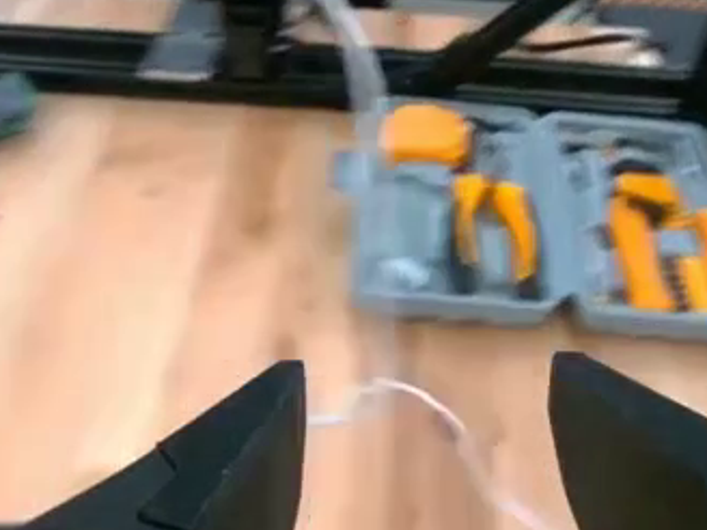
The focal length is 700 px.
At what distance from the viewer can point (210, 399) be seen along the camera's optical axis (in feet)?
1.20

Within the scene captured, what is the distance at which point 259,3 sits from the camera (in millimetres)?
514

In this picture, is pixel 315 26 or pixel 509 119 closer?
pixel 509 119

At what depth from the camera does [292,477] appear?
97 millimetres

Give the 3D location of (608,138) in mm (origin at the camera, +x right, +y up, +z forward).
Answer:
(188, 93, 512)

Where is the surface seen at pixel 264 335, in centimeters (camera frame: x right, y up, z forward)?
(-5.0, -4.0, 39.6)

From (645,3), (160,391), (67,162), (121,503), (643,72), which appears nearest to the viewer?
(121,503)

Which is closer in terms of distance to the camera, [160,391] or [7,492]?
[7,492]

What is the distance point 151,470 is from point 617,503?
0.175ft

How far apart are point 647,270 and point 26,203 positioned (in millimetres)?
399

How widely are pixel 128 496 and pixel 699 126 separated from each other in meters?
0.57

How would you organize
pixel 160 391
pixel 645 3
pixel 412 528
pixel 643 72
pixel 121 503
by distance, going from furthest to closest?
1. pixel 645 3
2. pixel 643 72
3. pixel 160 391
4. pixel 412 528
5. pixel 121 503

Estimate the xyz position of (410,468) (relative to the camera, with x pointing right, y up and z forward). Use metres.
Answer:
(0.028, -0.100, 0.341)

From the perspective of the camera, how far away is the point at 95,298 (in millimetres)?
410

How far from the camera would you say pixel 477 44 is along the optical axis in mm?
518

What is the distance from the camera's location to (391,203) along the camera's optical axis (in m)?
0.46

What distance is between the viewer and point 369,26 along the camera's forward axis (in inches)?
25.77

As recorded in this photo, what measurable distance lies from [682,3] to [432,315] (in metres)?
2.38

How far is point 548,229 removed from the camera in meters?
0.43

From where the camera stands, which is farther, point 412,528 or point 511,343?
point 511,343

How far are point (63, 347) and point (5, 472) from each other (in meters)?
0.07

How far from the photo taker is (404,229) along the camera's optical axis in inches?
17.44

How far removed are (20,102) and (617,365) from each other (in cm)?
43.9
